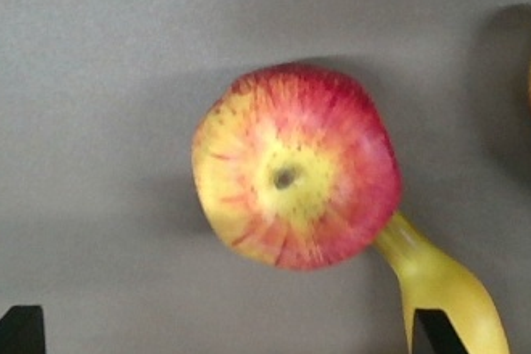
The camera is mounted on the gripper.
Question: Say the curved yellow banana is blown rightward. Does it drift toward the edge or the middle of the image?
Answer: the edge

Question: If the gripper needs to reach the curved yellow banana, does it go left or right from the camera's viewpoint?
Answer: right

